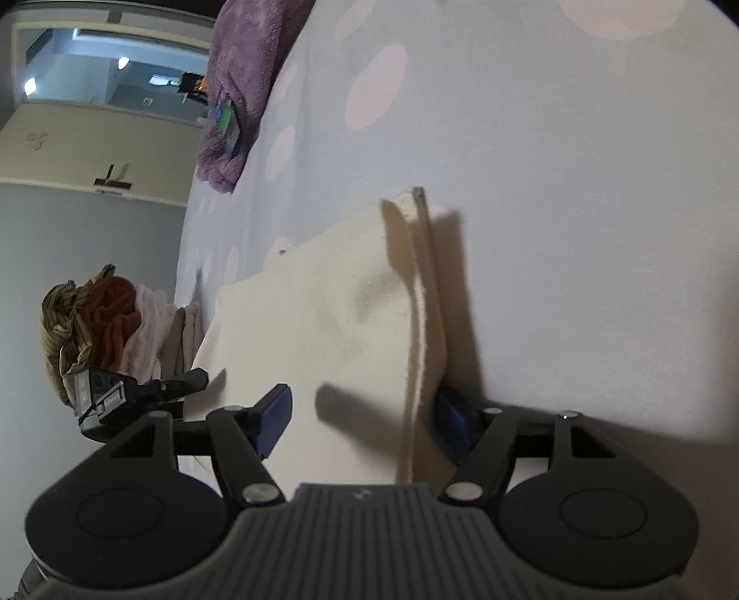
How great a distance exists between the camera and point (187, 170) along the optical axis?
6.205 ft

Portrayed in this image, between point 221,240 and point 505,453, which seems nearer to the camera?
point 505,453

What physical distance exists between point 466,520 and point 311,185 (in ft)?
0.844

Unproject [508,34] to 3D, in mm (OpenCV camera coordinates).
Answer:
(68, -136, 119)

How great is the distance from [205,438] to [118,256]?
199.3 cm

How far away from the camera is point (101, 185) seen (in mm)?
1511

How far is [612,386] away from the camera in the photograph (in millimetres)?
86

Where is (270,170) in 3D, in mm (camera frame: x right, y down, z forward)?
(-111, -157, 353)

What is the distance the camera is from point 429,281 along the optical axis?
137mm

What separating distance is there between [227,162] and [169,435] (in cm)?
51.9

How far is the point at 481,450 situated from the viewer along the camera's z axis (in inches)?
2.84

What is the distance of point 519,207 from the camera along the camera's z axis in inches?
4.66

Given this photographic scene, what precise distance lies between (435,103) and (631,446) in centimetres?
17.6

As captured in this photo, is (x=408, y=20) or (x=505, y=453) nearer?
(x=505, y=453)

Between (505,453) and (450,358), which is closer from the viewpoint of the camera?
(505,453)

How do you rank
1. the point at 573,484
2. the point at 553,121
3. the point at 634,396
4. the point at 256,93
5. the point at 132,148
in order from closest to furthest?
the point at 573,484 < the point at 634,396 < the point at 553,121 < the point at 256,93 < the point at 132,148

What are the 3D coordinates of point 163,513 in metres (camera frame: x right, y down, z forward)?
(-0.036, 0.036, 0.046)

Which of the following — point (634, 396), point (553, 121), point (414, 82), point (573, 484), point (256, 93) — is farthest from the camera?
point (256, 93)

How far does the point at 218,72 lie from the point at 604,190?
619 mm

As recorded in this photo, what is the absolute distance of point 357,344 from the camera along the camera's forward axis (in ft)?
0.477

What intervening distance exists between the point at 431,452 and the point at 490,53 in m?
0.182

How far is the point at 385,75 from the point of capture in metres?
0.197

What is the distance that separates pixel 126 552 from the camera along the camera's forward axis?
0.034 m
